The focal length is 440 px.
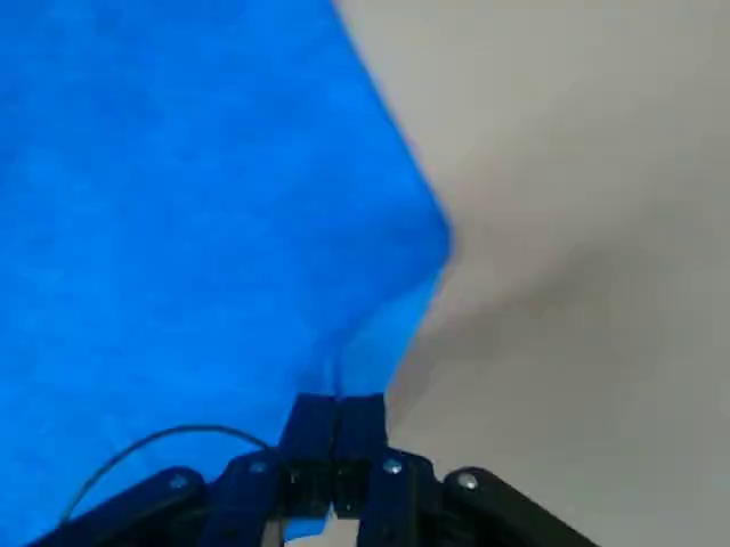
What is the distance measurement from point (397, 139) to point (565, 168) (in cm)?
8.2

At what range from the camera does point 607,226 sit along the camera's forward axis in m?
0.216

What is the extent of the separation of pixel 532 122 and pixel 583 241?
0.064m

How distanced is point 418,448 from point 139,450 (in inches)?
6.73

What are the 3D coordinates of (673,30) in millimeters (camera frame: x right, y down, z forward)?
(135, -110, 194)

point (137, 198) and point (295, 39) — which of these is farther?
point (137, 198)

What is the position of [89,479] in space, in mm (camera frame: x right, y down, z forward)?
(-176, 127, 276)

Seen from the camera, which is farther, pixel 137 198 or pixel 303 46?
pixel 137 198

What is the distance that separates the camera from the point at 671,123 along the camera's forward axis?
20.3 centimetres

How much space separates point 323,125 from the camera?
0.213 metres

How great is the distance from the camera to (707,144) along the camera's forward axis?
203 mm

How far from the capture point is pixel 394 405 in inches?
9.79

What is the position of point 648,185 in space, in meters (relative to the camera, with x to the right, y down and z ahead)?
(0.134, -0.045, 0.210)

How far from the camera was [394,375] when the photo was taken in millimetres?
244

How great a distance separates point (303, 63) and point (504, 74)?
0.094m

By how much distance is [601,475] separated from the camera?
250mm

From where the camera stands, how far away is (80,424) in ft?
0.878

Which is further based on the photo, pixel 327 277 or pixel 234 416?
pixel 234 416

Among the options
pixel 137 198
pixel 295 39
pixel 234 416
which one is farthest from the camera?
pixel 234 416

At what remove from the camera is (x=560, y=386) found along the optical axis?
9.39 inches

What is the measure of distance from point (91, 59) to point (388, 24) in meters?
0.146

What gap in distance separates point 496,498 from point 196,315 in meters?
0.196

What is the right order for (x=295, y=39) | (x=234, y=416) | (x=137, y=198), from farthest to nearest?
1. (x=234, y=416)
2. (x=137, y=198)
3. (x=295, y=39)
